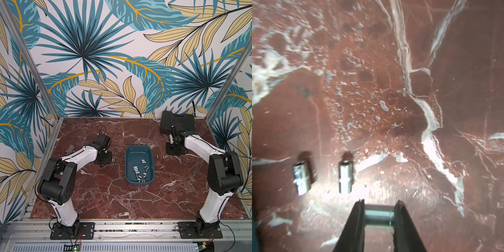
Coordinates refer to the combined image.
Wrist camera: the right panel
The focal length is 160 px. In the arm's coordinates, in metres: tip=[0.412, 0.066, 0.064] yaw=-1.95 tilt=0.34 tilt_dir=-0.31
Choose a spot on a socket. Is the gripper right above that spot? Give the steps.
Socket: at (378, 215)
Going straight down, the gripper lands at: (379, 209)
Offset right in the image ≈ -0.001 m
Offset up in the image ≈ -0.001 m
Image right, in the arm's axes = (cos(yaw), sin(yaw)) = (cos(-1.95), sin(-1.95)) = (-0.370, -0.929)
Image up, in the arm's axes = (-sin(yaw), cos(yaw)) = (0.929, -0.370)
Move = offset right × image right + offset up × image up = -0.001 × (-0.370, -0.929) + (-0.001) × (0.929, -0.370) = (-0.001, 0.001) m
Target = tip + move = (0.412, 0.066) + (-0.001, 0.001) = (0.411, 0.067) m
Distance to move = √((-0.001)² + 0.001²) = 0.001 m
Lined up (within 0.02 m)? 0.001 < 0.02, so yes
